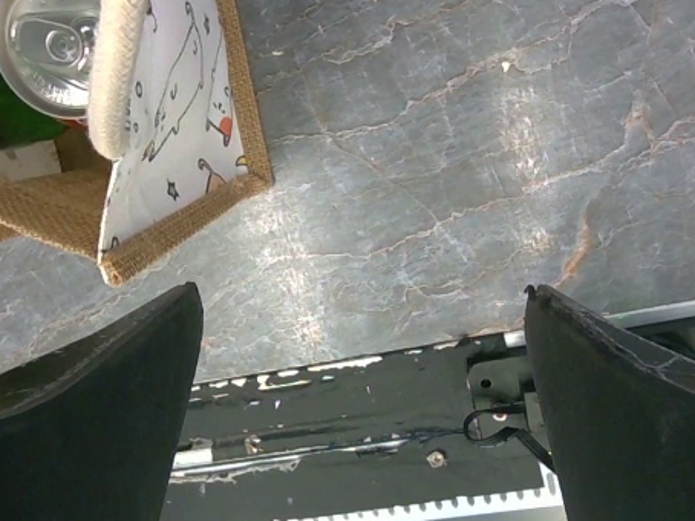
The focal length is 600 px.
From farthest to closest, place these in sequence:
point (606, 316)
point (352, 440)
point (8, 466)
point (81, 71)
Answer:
point (352, 440) > point (606, 316) > point (81, 71) > point (8, 466)

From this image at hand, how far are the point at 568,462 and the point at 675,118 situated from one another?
0.827 ft

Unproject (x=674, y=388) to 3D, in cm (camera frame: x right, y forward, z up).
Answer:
(4.7, 8.4, -1.8)

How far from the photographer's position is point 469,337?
0.36 m

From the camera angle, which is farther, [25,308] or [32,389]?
[25,308]

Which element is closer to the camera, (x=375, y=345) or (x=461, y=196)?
(x=461, y=196)

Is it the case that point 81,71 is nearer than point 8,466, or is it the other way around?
point 8,466

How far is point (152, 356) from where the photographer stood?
4.65 inches

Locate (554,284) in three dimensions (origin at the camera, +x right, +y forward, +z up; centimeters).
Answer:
(12.1, 34.4, -1.4)

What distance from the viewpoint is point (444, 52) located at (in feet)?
1.02

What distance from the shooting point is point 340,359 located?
0.38 meters

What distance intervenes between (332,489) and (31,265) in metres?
0.25

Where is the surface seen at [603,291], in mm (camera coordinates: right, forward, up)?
(149, 341, -18)

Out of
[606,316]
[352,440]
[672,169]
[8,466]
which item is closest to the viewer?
[8,466]

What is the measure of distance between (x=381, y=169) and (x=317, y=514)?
0.806ft

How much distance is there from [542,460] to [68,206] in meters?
0.30

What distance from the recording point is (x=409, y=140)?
329mm

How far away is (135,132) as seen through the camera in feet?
0.66

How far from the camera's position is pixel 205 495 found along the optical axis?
42.9cm

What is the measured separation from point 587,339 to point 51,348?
39.1cm

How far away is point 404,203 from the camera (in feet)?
1.12

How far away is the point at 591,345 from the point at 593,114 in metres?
0.24

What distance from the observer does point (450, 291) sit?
355 mm
